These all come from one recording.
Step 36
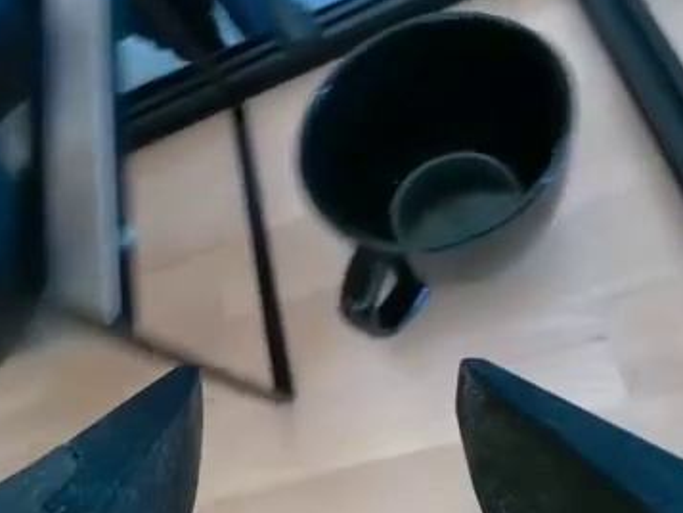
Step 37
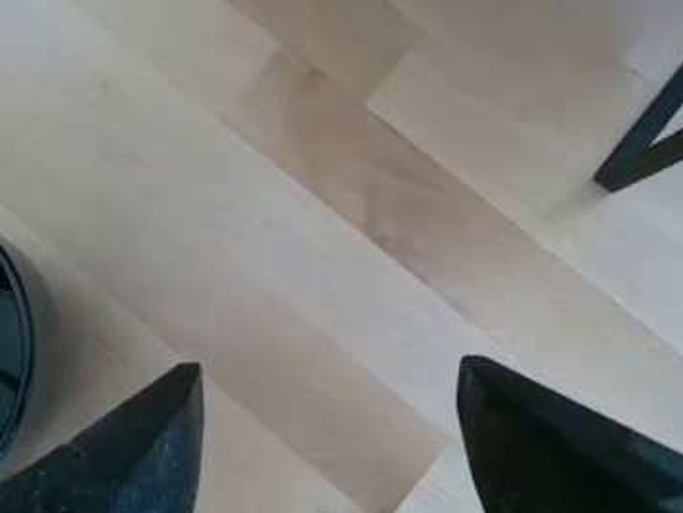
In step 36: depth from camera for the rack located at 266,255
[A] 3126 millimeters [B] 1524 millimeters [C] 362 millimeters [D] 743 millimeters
[C] 362 millimeters
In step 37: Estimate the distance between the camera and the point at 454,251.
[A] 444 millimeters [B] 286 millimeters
[B] 286 millimeters
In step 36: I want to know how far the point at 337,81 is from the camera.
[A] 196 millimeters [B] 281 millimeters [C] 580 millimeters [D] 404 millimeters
[B] 281 millimeters
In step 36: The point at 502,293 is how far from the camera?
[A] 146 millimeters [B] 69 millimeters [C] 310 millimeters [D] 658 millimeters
[C] 310 millimeters
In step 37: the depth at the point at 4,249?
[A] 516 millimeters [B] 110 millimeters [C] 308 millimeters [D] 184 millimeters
[D] 184 millimeters
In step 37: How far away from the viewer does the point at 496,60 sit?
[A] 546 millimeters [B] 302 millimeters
[B] 302 millimeters
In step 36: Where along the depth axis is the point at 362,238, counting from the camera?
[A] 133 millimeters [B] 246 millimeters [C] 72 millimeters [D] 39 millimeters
[B] 246 millimeters
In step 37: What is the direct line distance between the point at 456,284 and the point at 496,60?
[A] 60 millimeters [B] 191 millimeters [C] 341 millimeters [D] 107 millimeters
[D] 107 millimeters
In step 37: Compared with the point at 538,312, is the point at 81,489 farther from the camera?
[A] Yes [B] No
[B] No
